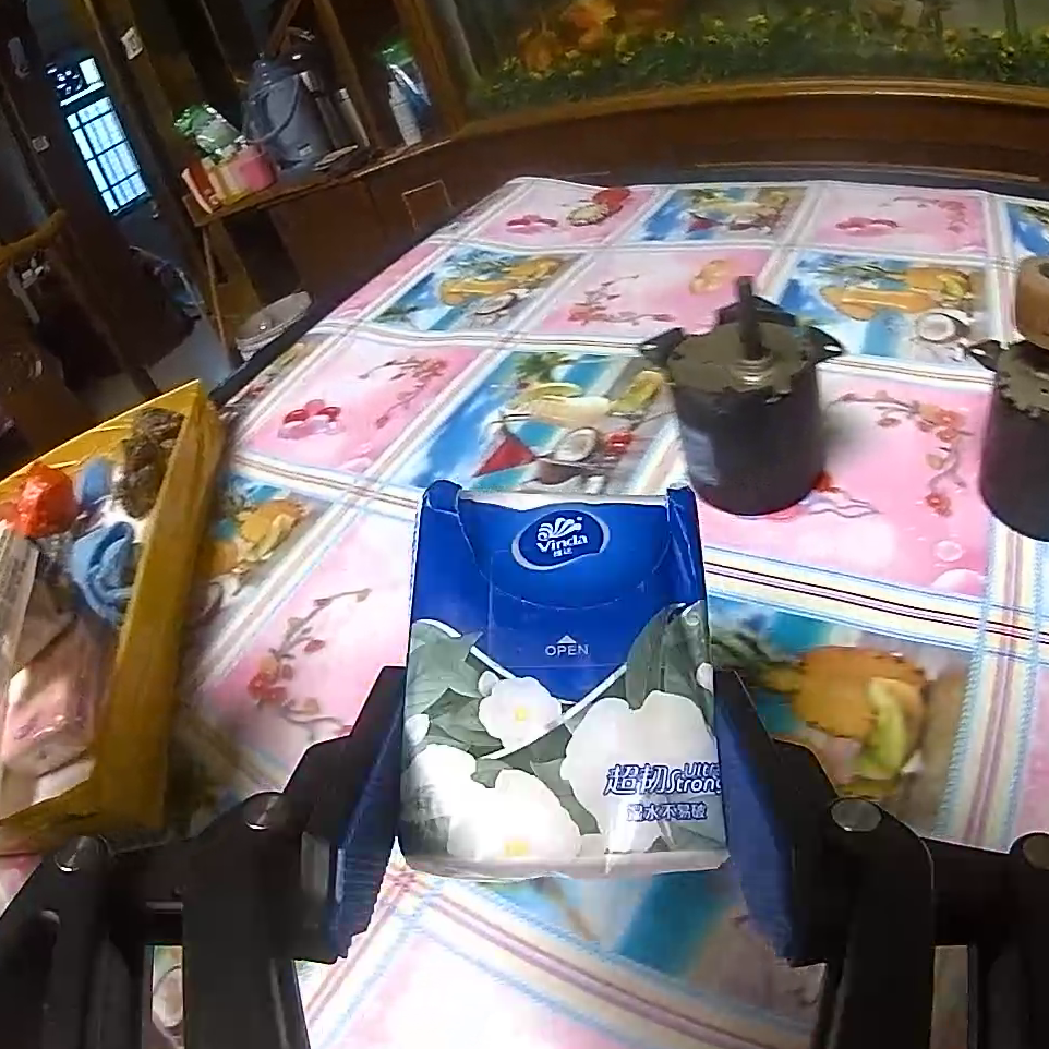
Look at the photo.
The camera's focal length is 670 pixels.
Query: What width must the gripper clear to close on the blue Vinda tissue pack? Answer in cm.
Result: 5.1 centimetres
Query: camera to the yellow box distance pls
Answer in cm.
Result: 20.2 centimetres
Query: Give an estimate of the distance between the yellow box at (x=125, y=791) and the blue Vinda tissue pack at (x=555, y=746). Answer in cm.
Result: 20.4 centimetres
